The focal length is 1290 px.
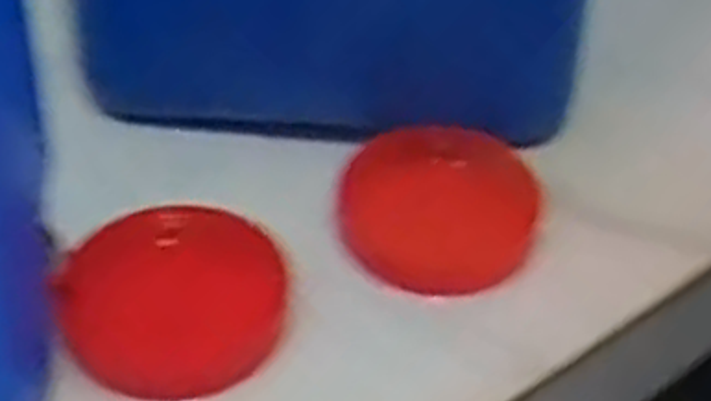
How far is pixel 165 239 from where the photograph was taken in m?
0.715

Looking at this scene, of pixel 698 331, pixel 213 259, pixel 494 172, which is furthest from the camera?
pixel 698 331

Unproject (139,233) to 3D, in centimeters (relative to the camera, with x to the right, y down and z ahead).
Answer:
(-11.8, 1.8, 71.6)

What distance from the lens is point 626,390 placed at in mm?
1320

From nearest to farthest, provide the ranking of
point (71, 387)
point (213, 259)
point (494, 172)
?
point (71, 387), point (213, 259), point (494, 172)

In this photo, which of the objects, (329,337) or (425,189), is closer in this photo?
(329,337)

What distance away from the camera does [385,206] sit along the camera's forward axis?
87.7 cm

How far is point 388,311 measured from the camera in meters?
0.713

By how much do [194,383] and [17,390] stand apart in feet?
0.485

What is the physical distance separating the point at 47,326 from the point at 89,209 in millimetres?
266

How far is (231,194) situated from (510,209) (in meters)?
0.184

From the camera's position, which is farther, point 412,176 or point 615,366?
point 615,366

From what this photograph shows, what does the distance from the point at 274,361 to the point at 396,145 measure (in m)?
0.183

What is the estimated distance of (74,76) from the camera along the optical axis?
2.743 feet

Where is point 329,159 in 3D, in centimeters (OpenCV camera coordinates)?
(-1.6, -2.6, 82.7)

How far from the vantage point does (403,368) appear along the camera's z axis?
0.721m

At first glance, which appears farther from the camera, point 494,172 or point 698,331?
point 698,331

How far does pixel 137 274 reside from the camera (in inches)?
28.40

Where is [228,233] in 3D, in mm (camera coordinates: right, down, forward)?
(-69, 18, 712)

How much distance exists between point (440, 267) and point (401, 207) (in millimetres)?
51

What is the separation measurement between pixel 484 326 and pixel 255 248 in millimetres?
134

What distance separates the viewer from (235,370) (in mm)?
733

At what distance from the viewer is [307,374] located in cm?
72.9
